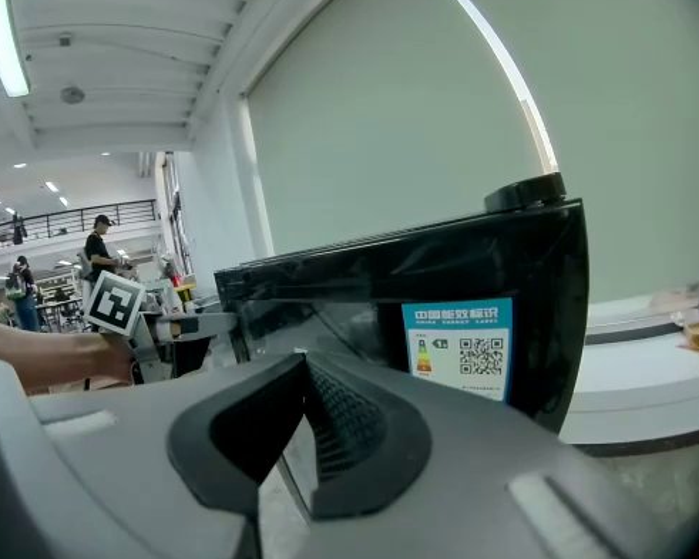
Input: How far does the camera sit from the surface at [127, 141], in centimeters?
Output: I'd estimate 133.2 centimeters.
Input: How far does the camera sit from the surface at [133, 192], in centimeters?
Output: I'd estimate 272.2 centimeters.
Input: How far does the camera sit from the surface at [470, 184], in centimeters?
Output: I'd estimate 84.6 centimeters.
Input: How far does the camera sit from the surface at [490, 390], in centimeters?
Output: I'd estimate 14.1 centimeters.
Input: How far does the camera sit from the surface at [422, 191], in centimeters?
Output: I'd estimate 98.0 centimeters.
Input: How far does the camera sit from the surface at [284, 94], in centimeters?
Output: I'd estimate 123.7 centimeters.
